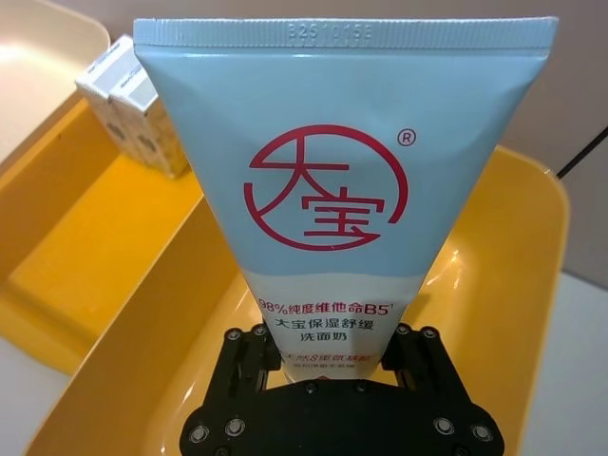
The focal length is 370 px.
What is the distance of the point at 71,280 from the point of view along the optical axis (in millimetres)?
325

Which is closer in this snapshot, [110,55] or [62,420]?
[62,420]

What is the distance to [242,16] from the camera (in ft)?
0.88

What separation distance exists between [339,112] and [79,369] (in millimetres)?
189

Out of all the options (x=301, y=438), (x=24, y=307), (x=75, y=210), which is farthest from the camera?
(x=75, y=210)

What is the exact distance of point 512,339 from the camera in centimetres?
21.7

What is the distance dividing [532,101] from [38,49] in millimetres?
520

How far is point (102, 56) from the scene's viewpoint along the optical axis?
0.989ft

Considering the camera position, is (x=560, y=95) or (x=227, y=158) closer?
(x=227, y=158)

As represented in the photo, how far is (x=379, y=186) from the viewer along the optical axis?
0.278ft

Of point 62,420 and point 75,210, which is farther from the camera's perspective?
point 75,210

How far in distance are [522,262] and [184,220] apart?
0.22 meters

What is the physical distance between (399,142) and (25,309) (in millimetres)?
336

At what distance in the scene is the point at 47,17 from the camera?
386 mm

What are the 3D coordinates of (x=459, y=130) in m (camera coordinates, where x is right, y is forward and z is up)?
(0.031, 0.076, 0.020)

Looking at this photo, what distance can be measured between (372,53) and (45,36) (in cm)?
49.8

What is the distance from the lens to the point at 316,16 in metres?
0.24

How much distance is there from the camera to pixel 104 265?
33.2 centimetres

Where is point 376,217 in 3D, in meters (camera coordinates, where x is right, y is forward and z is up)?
(0.017, 0.091, 0.003)

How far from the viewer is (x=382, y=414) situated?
0.367ft

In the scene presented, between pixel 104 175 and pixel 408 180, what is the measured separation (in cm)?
36.4

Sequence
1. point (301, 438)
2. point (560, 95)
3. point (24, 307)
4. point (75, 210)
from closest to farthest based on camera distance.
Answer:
point (301, 438), point (560, 95), point (24, 307), point (75, 210)

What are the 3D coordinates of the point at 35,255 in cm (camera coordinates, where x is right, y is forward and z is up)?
(-24.3, 33.3, -2.4)
